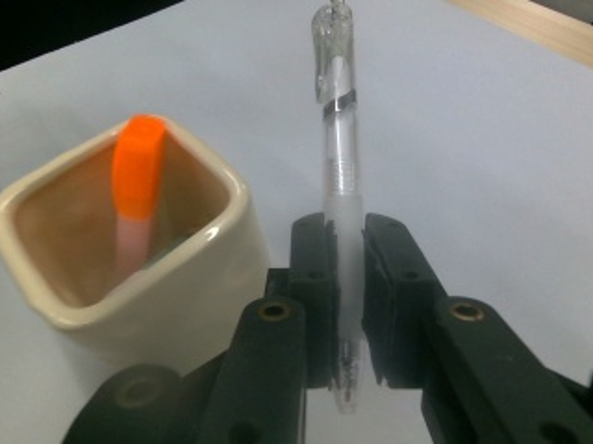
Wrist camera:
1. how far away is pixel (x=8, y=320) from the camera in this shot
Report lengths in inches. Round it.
10 inches
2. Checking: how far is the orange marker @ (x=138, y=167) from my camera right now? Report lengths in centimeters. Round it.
16 centimeters
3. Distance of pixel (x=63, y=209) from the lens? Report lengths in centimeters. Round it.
18 centimeters
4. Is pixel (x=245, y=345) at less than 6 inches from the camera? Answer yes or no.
yes
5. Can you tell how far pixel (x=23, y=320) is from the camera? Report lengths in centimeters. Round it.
25 centimeters
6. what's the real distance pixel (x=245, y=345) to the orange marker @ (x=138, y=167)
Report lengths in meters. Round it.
0.12 meters
